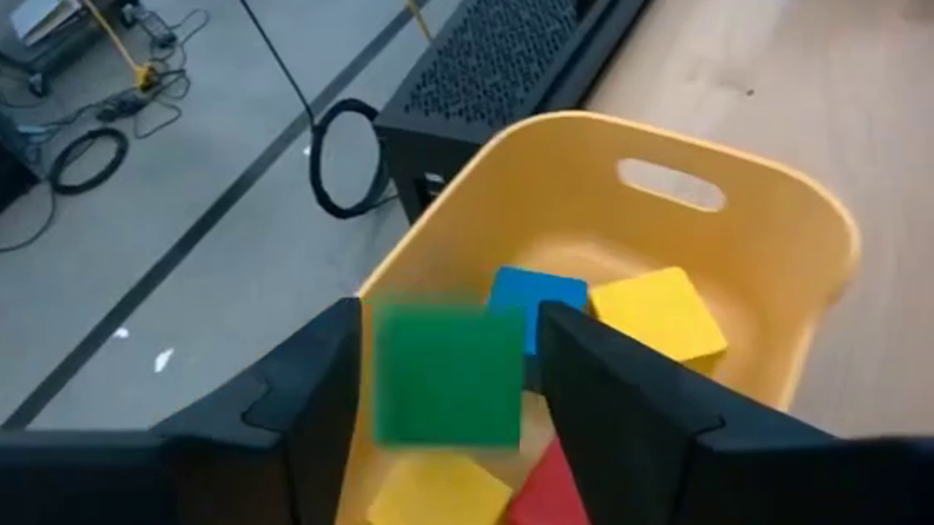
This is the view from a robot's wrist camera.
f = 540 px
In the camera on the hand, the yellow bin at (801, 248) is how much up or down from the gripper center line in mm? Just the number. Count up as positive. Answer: 3
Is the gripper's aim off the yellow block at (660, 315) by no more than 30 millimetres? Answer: no
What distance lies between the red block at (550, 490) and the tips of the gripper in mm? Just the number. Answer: 57
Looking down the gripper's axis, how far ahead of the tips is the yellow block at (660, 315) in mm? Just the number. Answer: 41
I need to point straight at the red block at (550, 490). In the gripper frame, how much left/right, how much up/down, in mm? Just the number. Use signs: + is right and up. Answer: 26, -50
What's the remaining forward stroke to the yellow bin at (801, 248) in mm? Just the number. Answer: 39
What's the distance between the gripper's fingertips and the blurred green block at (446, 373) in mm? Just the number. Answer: 15
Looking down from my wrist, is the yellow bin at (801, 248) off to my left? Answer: no
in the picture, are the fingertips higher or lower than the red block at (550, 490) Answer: higher
